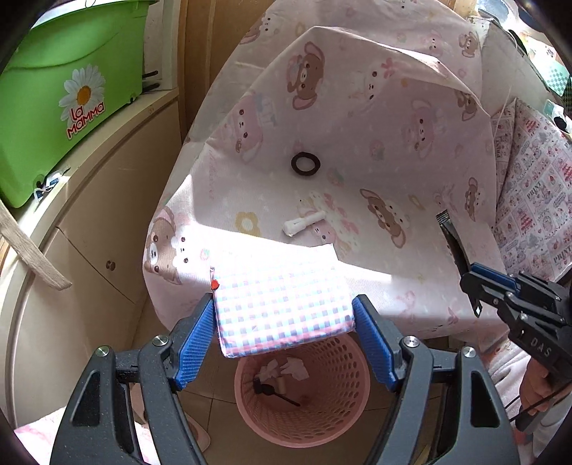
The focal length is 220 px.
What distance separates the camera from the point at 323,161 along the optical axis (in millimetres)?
294

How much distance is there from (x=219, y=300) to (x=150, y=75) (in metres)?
0.571

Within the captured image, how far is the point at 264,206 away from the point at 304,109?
0.477ft

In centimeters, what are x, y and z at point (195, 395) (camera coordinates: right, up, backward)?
(-23.0, -40.0, -42.2)

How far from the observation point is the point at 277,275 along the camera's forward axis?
11.3 centimetres

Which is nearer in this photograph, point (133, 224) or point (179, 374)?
point (179, 374)

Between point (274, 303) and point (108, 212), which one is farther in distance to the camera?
point (108, 212)

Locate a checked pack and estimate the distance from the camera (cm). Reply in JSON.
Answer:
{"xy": [282, 304], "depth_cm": 10.7}

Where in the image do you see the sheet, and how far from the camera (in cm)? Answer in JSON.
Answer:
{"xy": [357, 125], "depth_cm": 26.0}

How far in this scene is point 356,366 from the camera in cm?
35.7

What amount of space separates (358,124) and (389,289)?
0.708 ft

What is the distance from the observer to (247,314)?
0.102 metres

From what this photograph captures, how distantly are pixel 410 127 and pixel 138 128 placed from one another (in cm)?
48.9

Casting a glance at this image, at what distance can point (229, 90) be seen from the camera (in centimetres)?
26.6

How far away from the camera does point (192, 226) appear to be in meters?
0.207

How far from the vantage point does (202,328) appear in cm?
9.0

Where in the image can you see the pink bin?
(343, 425)

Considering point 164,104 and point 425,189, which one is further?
point 164,104

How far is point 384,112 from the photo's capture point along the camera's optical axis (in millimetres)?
243

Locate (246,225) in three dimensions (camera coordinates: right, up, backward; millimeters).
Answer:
(-39, 14, -221)
